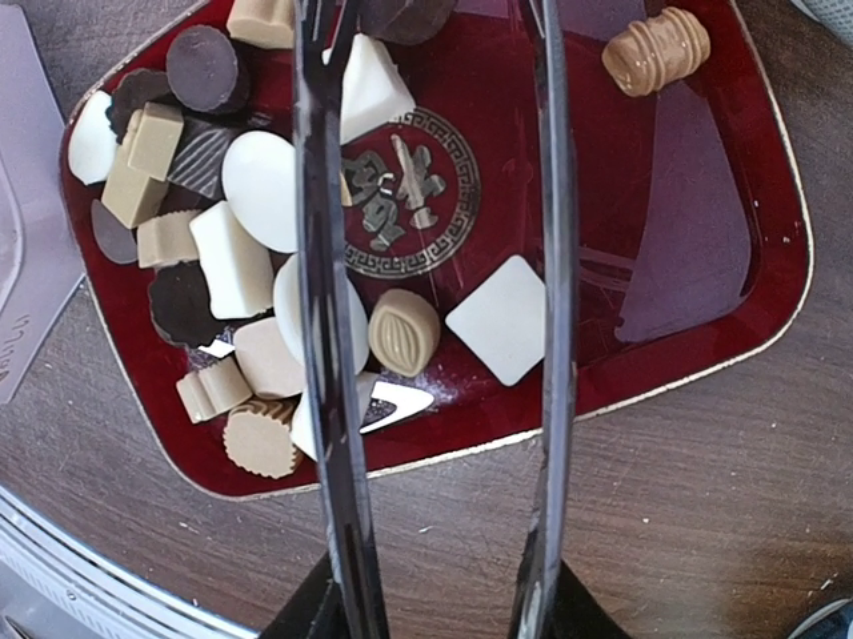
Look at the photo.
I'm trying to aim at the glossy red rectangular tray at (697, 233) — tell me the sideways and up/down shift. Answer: 8 cm right and 6 cm up
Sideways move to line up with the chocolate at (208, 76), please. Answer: 7 cm left
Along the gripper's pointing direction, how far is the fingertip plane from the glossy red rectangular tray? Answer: 6 cm
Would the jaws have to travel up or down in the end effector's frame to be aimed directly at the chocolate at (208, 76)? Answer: up
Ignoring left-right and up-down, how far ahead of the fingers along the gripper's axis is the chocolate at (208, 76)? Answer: 7 cm
